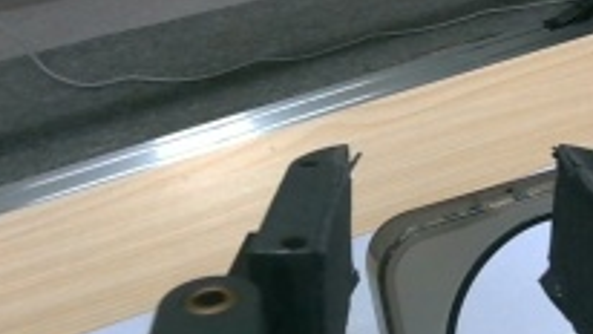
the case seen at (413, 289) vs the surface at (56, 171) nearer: case seen at (413, 289)
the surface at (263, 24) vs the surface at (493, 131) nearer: surface at (493, 131)
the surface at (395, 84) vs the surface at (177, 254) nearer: surface at (177, 254)
